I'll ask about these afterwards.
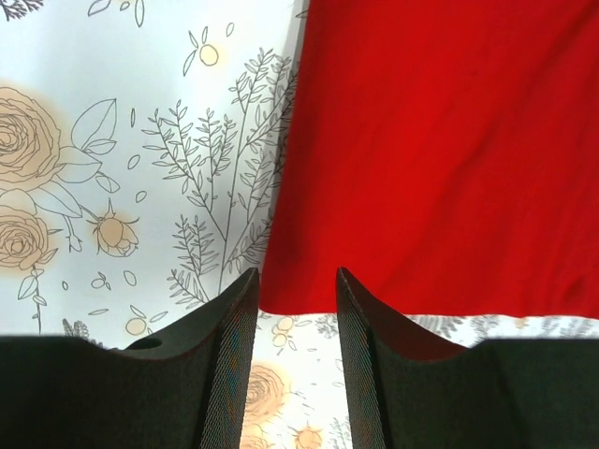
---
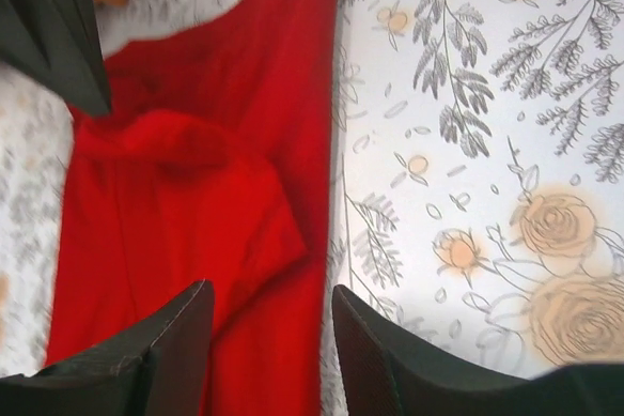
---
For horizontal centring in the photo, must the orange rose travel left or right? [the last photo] left
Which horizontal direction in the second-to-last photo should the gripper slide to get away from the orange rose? right
